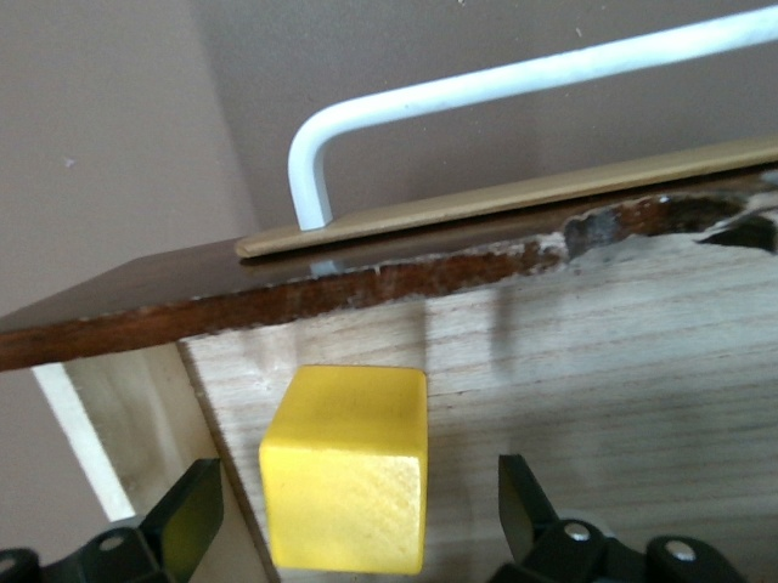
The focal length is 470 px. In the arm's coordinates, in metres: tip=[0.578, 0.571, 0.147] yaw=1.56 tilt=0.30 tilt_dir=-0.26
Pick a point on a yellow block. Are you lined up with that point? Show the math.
Yellow block: pixel (348, 468)
Going straight down, the gripper lands at: (361, 464)
Offset right in the picture ≈ -0.001 m
Offset up in the picture ≈ 0.020 m
Picture right, in the arm's axes = (cos(yaw), sin(yaw)) = (cos(1.56), sin(1.56)) = (0.011, 1.000)
Picture up, in the arm's axes = (-sin(yaw), cos(yaw)) = (-1.000, 0.011)
Move = offset right × picture right + offset up × picture up = -0.001 × (0.011, 1.000) + 0.020 × (-1.000, 0.011) = (-0.020, -0.001) m
New position = tip + move = (0.578, 0.571) + (-0.020, -0.001) = (0.558, 0.570) m
Distance to move = √((-0.020)² + (-0.001)²) = 0.02002 m
Lined up (within 0.02 m)? 0.02002 ≥ 0.02, so no
